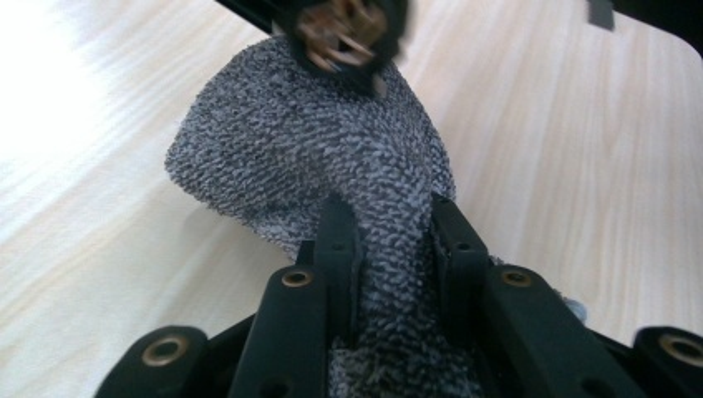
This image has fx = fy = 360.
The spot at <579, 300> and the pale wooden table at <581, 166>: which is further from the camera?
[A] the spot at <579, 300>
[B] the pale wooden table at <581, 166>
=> B
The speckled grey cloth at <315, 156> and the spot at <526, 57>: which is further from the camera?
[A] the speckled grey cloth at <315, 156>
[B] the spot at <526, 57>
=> B
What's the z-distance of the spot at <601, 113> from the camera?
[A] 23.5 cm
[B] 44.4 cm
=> A
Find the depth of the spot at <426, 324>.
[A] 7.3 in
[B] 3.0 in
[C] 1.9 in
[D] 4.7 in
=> B
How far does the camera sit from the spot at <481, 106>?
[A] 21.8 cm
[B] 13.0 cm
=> A
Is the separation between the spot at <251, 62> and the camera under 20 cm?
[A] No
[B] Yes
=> B
